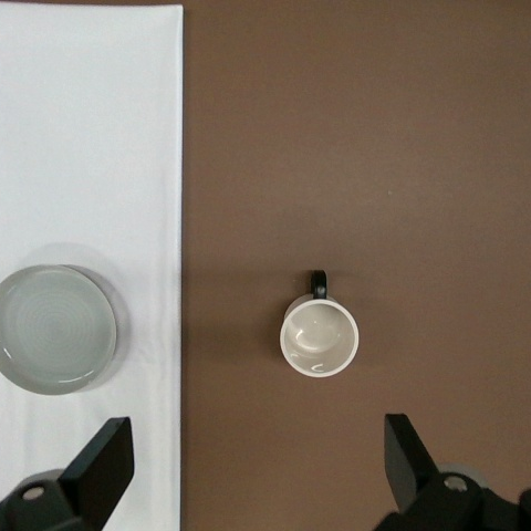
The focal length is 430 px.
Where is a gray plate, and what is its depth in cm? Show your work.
Location: (49, 320)
Edges: (2, 282), (95, 375)
Apparent span = √((95 − 2)² + (375 − 282)²) = 132 px
Physical span ≈ 18.0 cm
Depth = focal length × physical span ÷ apparent span = 430 × 18.0 ÷ 132 = 58.6 cm
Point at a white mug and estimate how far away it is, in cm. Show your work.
Location: (320, 331)
Edges: (295, 300), (340, 371)
Apparent span = √((340 − 295)² + (371 − 300)²) = 84 px
Physical span ≈ 10.7 cm
Depth = focal length × physical span ÷ apparent span = 430 × 10.7 ÷ 84 = 54.8 cm
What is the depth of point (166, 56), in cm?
56.1
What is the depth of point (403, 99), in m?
0.56
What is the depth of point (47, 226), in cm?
58.5
